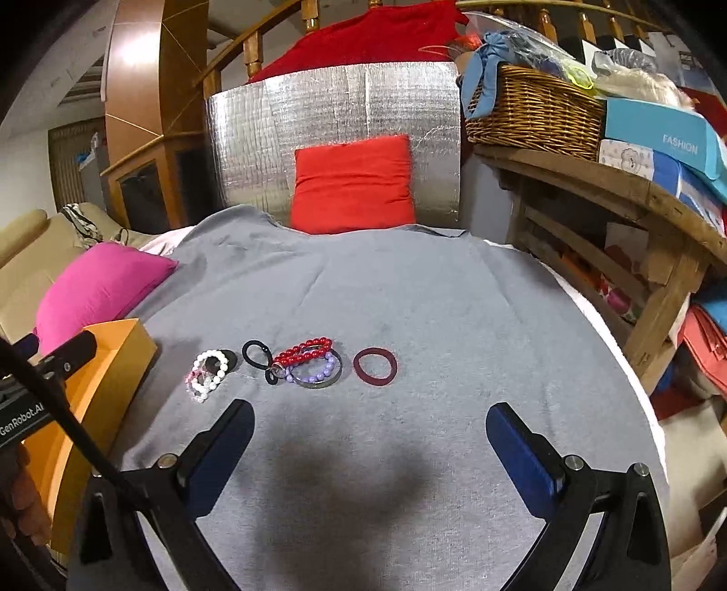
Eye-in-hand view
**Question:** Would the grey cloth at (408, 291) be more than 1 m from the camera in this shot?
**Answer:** No

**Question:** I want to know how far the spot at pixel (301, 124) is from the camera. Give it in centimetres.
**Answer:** 82.2

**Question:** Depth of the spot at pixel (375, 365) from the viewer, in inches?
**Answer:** 12.4

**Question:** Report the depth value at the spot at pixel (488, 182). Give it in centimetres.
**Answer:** 91.8

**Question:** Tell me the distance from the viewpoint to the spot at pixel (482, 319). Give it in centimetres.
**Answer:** 37.2

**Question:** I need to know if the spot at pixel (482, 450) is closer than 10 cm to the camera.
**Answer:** No

